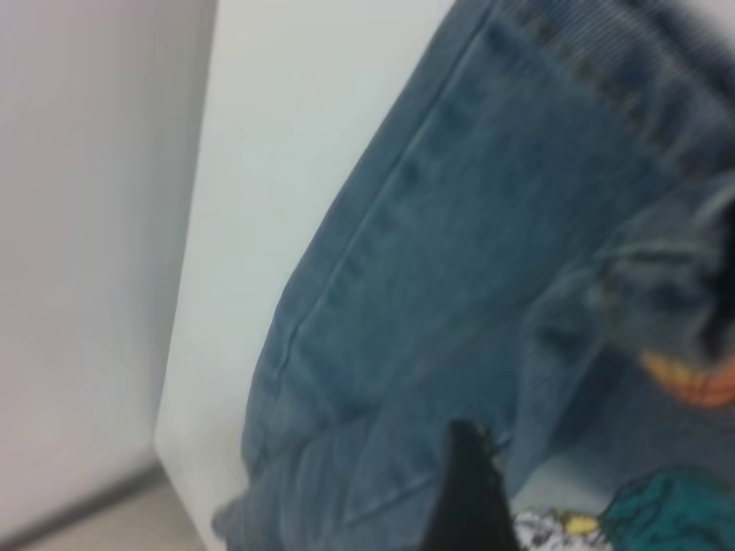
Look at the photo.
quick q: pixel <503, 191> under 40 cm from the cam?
Yes.

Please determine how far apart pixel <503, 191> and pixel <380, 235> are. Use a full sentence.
distance from pixel <503, 191> to pixel <380, 235> is roughly 6 cm

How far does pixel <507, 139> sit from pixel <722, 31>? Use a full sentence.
The actual distance between pixel <722, 31> and pixel <507, 139> is close to 5 cm.

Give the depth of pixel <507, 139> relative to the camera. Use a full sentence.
Seen from the camera, pixel <507, 139> lies at a depth of 17 cm.

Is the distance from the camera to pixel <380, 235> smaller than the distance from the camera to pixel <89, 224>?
Yes.

